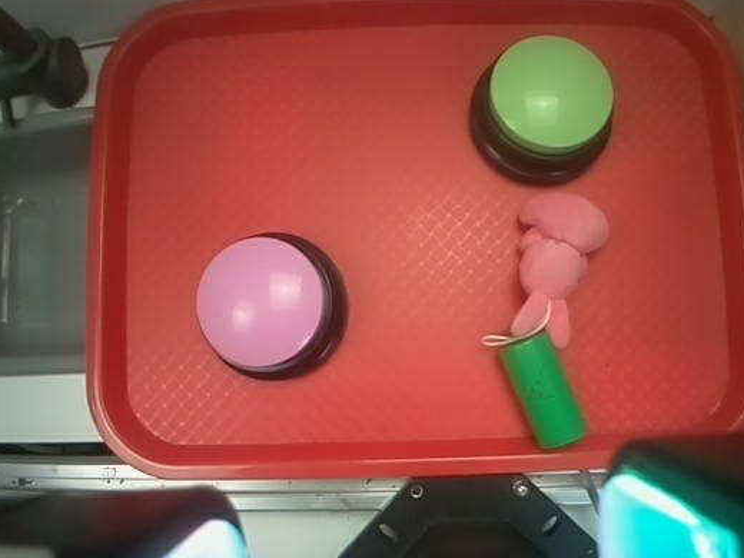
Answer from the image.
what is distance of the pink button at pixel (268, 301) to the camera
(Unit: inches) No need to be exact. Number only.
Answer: 10
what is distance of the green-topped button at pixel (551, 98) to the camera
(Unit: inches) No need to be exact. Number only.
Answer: 10
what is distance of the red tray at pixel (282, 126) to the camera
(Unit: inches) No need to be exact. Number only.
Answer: 11
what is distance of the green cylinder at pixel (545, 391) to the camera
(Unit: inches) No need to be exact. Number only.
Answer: 10
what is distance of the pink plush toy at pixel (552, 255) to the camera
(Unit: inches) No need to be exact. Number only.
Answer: 10
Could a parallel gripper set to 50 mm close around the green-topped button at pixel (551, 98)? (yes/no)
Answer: No
